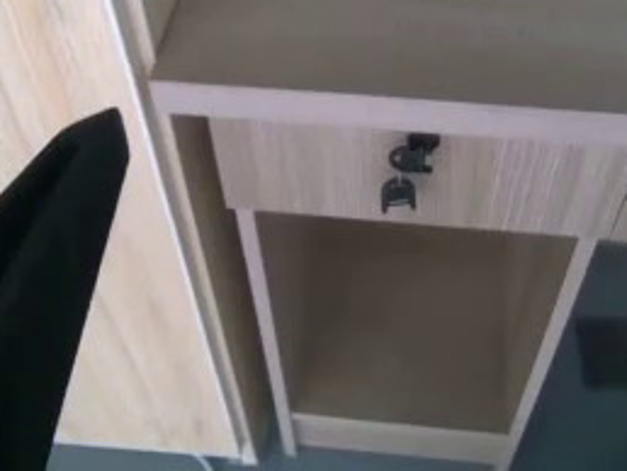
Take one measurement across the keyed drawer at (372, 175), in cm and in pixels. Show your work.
Actual size ≈ 29.2 cm
Edges: (219, 165), (624, 193)
Apparent size = √((624 - 219)² + (193 - 165)²) = 406 px
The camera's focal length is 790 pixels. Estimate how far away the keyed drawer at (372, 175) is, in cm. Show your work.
Depth = focal length · actual size / apparent size = 790 · 29.2 / 406 = 56.8 cm
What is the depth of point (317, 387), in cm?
101.1
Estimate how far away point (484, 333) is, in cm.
105.3
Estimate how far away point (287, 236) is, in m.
0.833
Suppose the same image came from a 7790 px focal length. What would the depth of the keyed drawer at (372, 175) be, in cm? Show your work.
Depth = focal length · actual size / apparent size = 7790 · 29.2 / 406 = 560.3 cm
